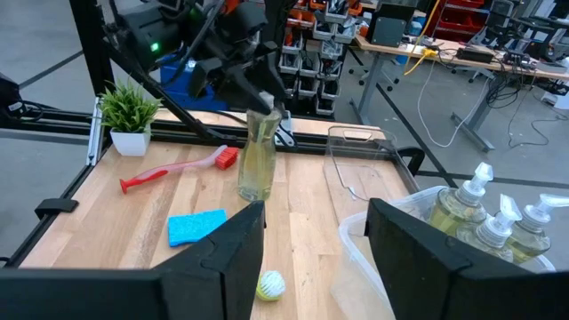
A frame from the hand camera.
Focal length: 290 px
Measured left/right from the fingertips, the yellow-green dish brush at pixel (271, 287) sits 3.3 cm left.
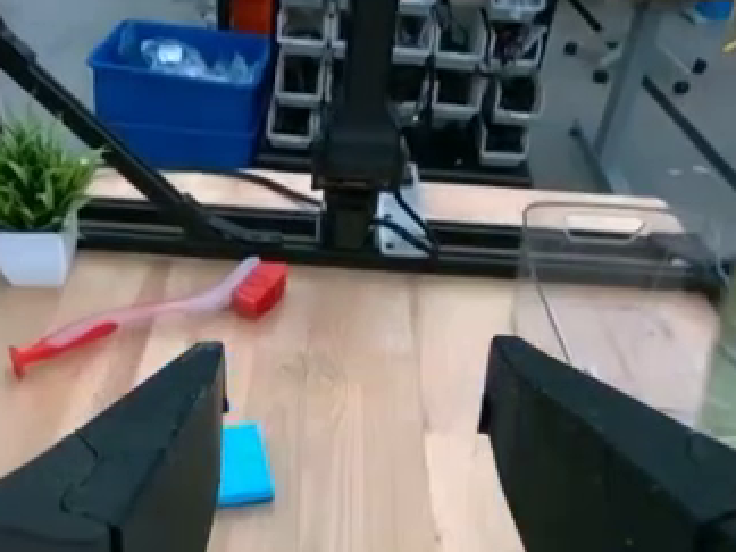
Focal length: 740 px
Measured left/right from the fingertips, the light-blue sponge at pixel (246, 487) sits 3.4 cm left.
